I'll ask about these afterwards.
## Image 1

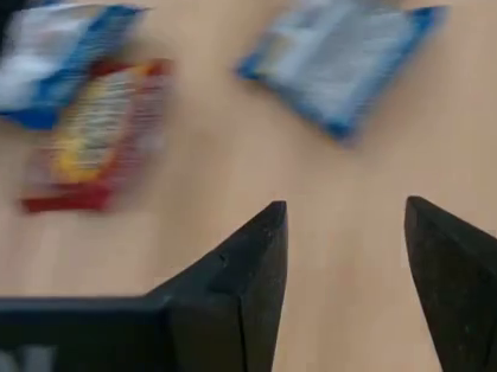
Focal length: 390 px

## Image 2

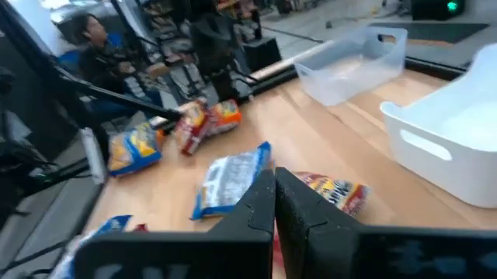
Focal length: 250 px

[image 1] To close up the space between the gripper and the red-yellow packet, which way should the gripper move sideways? left
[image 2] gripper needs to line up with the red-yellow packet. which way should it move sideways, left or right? right
